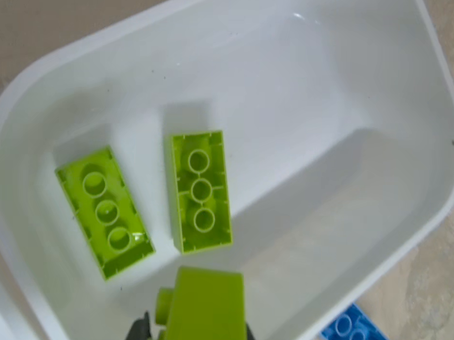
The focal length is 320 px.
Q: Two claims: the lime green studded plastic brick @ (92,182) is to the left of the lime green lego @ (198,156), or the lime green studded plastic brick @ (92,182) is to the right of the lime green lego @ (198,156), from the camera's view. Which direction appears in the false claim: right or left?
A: Right
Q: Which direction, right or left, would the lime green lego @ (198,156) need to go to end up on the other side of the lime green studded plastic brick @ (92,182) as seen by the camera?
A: Left
